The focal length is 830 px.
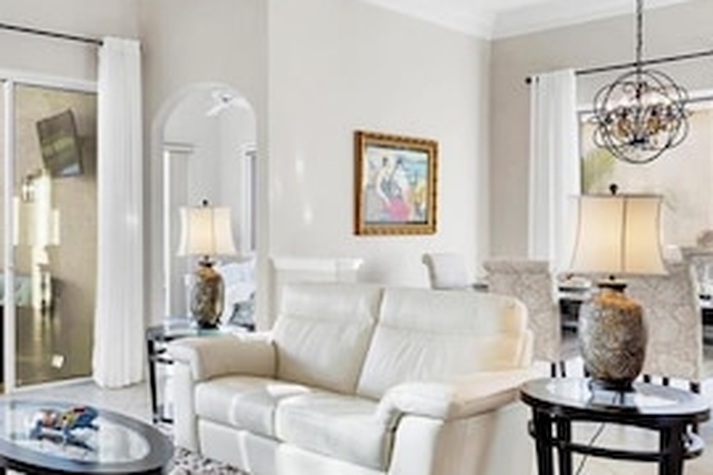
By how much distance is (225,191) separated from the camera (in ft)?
30.8

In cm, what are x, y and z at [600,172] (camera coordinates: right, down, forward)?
(202, -57, 783)

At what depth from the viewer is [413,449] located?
3.28 metres

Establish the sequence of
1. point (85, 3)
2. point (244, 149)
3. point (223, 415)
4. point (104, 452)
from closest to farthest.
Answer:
point (104, 452), point (223, 415), point (85, 3), point (244, 149)

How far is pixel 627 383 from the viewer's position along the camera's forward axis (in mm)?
3398

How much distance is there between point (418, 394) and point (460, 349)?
2.02ft

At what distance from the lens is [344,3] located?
640cm

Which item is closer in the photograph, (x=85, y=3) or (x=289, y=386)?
(x=289, y=386)

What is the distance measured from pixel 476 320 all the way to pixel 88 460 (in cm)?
192

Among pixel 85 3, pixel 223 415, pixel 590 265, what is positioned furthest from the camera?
pixel 85 3

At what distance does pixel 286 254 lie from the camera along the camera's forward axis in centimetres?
585

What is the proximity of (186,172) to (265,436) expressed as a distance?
5704 millimetres

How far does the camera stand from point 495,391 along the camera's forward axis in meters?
3.43

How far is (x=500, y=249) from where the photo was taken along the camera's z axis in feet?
26.6

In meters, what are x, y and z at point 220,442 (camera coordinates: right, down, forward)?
(-0.67, 0.99, 3.98)

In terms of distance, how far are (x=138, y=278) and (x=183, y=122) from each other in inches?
137

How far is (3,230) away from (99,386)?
1.32 metres

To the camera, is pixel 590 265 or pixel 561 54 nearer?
pixel 590 265

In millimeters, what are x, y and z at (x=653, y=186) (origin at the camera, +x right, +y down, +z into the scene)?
(2368, -440, 7623)

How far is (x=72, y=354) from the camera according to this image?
591 cm

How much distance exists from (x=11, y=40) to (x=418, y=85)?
3.45m

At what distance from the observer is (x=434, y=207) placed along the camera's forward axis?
742 cm

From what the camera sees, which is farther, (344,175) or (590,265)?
(344,175)
